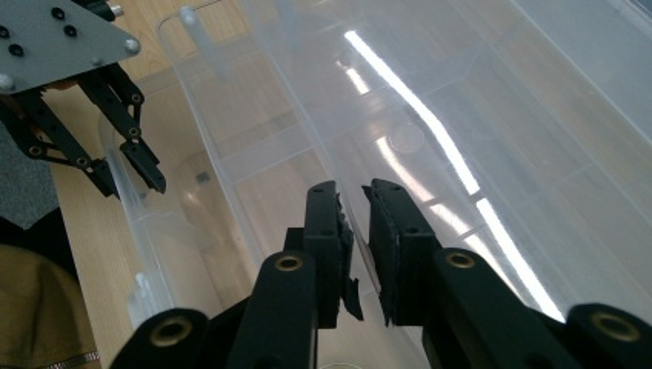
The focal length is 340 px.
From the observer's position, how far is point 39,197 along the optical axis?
94.5 centimetres

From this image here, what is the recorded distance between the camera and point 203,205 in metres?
0.31

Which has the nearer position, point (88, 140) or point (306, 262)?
point (306, 262)

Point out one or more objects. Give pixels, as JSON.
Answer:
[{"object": "inner tray", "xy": [323, 146]}]

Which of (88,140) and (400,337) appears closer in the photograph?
(400,337)

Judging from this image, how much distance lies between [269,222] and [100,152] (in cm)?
18.9

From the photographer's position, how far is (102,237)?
0.30 meters

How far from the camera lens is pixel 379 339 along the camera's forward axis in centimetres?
26.7

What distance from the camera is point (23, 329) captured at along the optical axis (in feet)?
0.88

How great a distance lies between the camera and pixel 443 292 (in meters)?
0.06

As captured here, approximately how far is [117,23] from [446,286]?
47.2 cm

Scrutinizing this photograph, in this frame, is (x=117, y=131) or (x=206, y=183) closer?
(x=117, y=131)

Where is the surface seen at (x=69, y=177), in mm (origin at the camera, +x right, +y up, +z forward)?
(-247, 7, 321)

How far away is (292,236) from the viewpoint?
0.09 m

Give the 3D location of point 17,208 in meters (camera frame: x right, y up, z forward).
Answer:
(-0.874, -0.067, 0.943)

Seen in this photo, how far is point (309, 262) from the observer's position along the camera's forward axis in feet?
0.23

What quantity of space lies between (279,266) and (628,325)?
0.06m

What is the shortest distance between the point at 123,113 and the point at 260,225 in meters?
0.14
